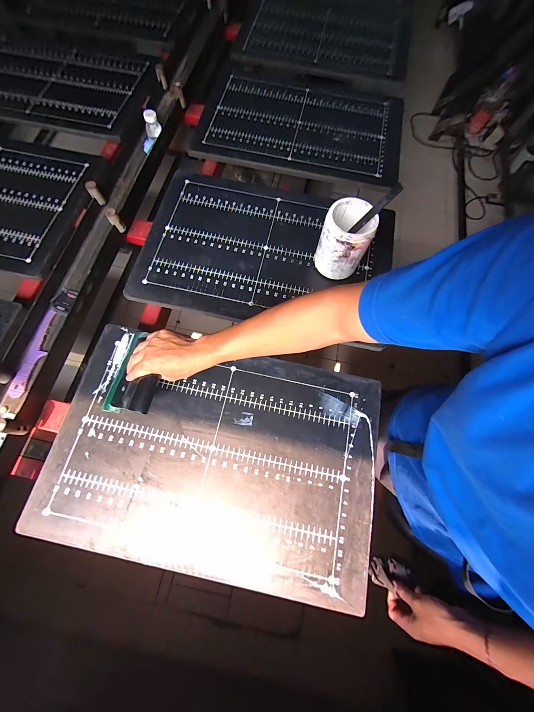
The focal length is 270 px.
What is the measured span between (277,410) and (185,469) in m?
0.204

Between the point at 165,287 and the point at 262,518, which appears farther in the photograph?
the point at 165,287

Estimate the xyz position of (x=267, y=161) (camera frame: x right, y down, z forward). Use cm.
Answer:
(0.1, -55.7, 76.3)

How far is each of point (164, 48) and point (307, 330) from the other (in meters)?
1.335

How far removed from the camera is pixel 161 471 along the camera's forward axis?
490 millimetres

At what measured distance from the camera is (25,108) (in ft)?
2.648

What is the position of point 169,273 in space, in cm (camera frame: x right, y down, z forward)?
(-22.9, -19.5, 62.6)

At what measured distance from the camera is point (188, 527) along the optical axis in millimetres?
470

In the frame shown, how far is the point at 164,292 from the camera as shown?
60.4 cm

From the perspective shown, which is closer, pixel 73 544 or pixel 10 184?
pixel 73 544

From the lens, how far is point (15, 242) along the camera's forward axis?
642 millimetres

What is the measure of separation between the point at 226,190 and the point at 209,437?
0.634 meters

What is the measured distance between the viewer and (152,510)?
47.2 cm

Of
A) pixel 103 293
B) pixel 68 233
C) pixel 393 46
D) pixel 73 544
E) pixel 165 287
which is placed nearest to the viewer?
pixel 73 544

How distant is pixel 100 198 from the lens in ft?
2.149

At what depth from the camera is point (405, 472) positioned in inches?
19.66

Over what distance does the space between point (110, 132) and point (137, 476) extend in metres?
0.959

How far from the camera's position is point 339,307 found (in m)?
0.339

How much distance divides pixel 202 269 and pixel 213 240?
8.9 cm

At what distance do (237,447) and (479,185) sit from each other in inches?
109.46

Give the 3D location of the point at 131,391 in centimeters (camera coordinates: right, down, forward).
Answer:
(-24.5, 6.4, 48.0)

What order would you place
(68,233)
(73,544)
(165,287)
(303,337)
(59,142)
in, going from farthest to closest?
(59,142), (68,233), (165,287), (73,544), (303,337)

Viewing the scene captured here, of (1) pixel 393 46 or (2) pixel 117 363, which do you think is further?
(1) pixel 393 46
